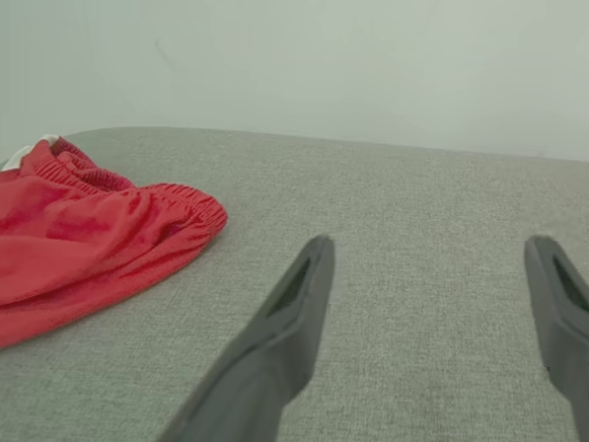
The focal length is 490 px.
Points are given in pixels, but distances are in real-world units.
Q: What's the distance between the spot at (523, 118) and the spot at (399, 255)? Roughly is fine.
A: 35 cm
Q: Which is nearest the camera out of the spot at (117, 257) and the spot at (523, 118)?
A: the spot at (117, 257)
Q: Give an estimate of the distance between the spot at (117, 257) and the spot at (460, 335). Roughly is fine.
A: 17 cm
Q: How far is the spot at (378, 244) to the spot at (235, 229)? Roughly is fine.
A: 8 cm
Q: hey which is further back, the spot at (460, 335) or the spot at (235, 229)
A: the spot at (235, 229)
Q: Between the spot at (378, 244) and the spot at (370, 65), how much farther out is the latter? Roughly is fine.
A: 25 cm
Q: What is the depth value of the spot at (399, 255)? Roughly is fine.
A: 27 cm
